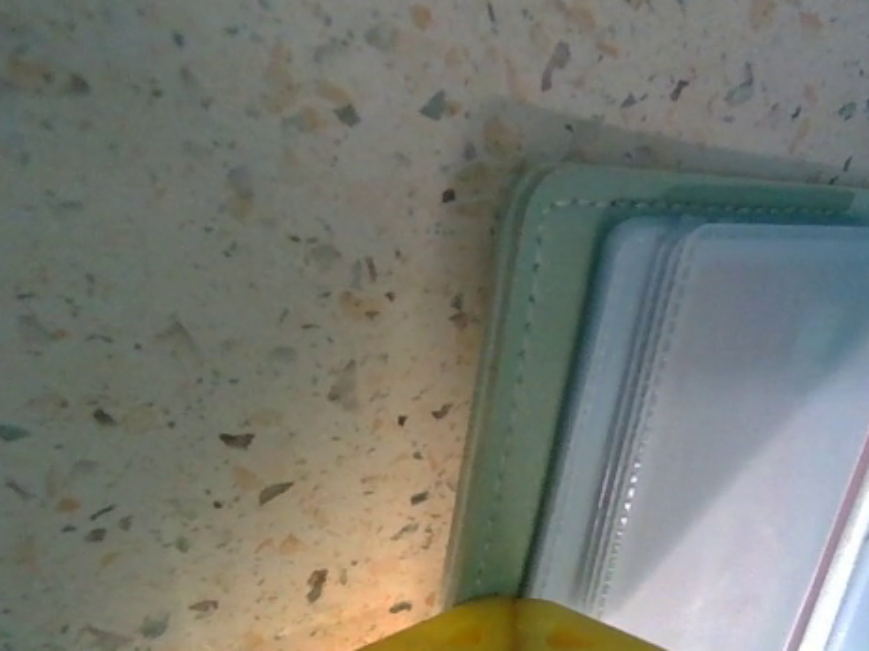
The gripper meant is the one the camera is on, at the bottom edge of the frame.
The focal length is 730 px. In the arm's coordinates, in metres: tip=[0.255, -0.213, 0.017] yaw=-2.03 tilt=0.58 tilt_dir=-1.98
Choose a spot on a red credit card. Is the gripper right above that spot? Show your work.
Red credit card: at (858, 471)
Going straight down, the gripper lands at: (481, 603)
Offset right in the image: about 0.067 m
Offset up in the image: about 0.003 m
Image right, in the arm's axes = (cos(yaw), sin(yaw)) = (cos(-2.03), sin(-2.03)) = (-0.443, -0.896)
Image up, in the arm's axes = (-sin(yaw), cos(yaw)) = (0.896, -0.443)
Move = offset right * image right + offset up * image up = 0.067 * (-0.443, -0.896) + 0.003 * (0.896, -0.443) = (-0.027, -0.061) m
New position = tip + move = (0.255, -0.213) + (-0.027, -0.061) = (0.228, -0.274) m
Distance to move = sqrt((-0.027)^2 + (-0.061)^2) = 0.067 m
Lined up (within 0.02 m)? 0.067 >= 0.02, so no
